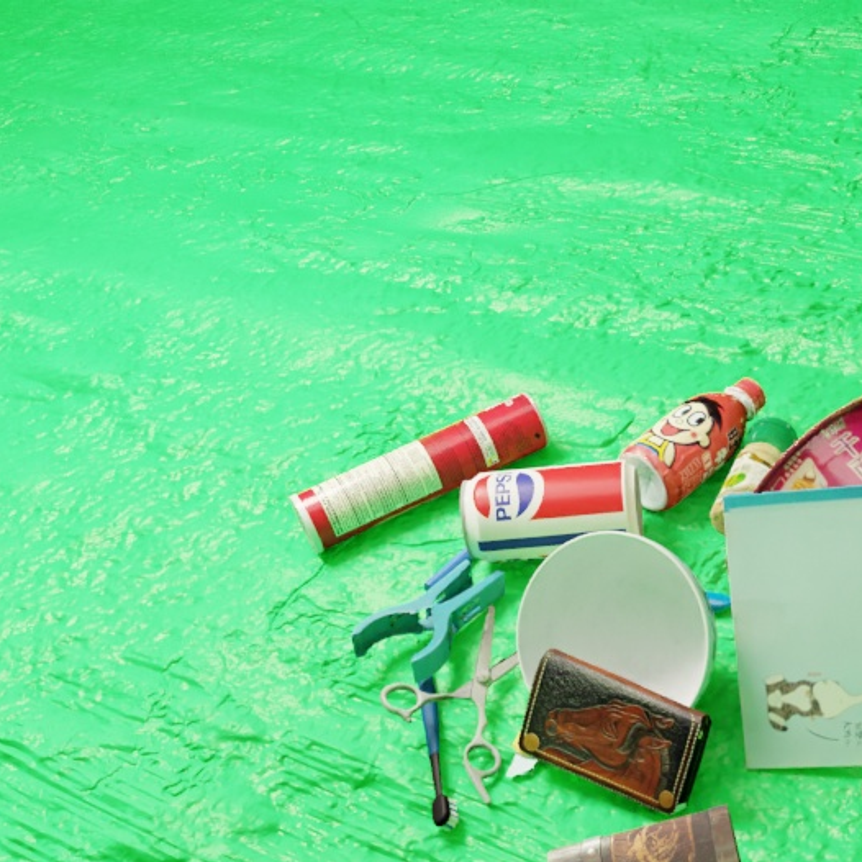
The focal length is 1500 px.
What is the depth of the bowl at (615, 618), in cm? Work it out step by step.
Edge pixels: (515, 625), (713, 625)
True size: about 13.4 cm
Apparent size = 713 - 515 = 198 px
Distance = focal length * true size / apparent size = 1500 * 13.4 / 198 = 101.5 cm
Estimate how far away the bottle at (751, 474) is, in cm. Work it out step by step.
Edge pixels: (790, 422), (711, 522)
True size: about 10.0 cm
Apparent size = sqrt((790 - 711)^2 + (522 - 422)^2) = 127 px
Distance = focal length * true size / apparent size = 1500 * 10.0 / 127 = 118.1 cm
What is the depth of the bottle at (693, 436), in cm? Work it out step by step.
Edge pixels: (637, 492), (763, 388)
True size: about 13.0 cm
Apparent size = sqrt((763 - 637)^2 + (492 - 388)^2) = 163 px
Distance = focal length * true size / apparent size = 1500 * 13.0 / 163 = 119.6 cm
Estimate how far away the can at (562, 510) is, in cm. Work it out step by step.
Edge pixels: (462, 521), (639, 505)
True size: about 13.7 cm
Apparent size = sqrt((639 - 462)^2 + (521 - 505)^2) = 178 px
Distance = focal length * true size / apparent size = 1500 * 13.7 / 178 = 115.4 cm
